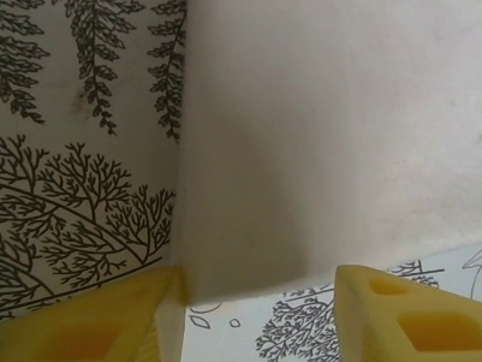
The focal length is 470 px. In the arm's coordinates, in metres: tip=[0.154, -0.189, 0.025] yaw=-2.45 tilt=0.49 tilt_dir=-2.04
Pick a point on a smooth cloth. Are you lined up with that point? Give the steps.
Smooth cloth: at (409, 66)
Going straight down, the gripper lands at: (245, 268)
Error right in the image: about 0.042 m
Error up in the image: about 0.039 m
Image right, in the arm's axes = (cos(yaw), sin(yaw)) = (cos(-2.45), sin(-2.45)) = (-0.770, -0.638)
Image up, in the arm's axes = (-sin(yaw), cos(yaw)) = (0.638, -0.770)
Move = error right * image right + error up * image up = 0.042 * (-0.770, -0.638) + 0.039 * (0.638, -0.770) = (-0.007, -0.057) m
New position = tip + move = (0.154, -0.189) + (-0.007, -0.057) = (0.147, -0.246) m
Length of the move = sqrt((-0.007)^2 + (-0.057)^2) = 0.057 m
Lined up (within 0.02 m)? 0.057 >= 0.02, so no
